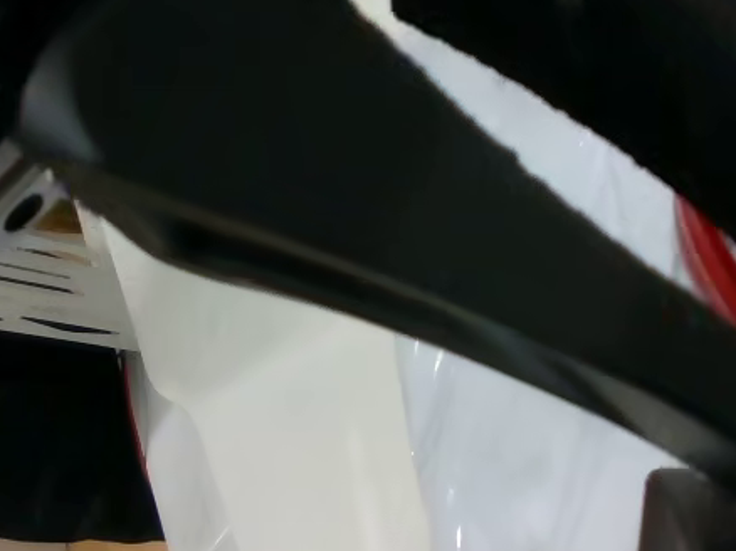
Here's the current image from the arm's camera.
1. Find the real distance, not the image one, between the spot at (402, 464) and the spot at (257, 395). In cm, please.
9.7 centimetres
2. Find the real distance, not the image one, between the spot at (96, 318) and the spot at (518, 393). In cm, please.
82.0 centimetres
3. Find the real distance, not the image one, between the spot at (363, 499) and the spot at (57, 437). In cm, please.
75.1 centimetres
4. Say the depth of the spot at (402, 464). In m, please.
0.346 metres
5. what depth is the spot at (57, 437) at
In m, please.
1.036 metres
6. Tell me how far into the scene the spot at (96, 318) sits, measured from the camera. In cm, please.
106.1 centimetres
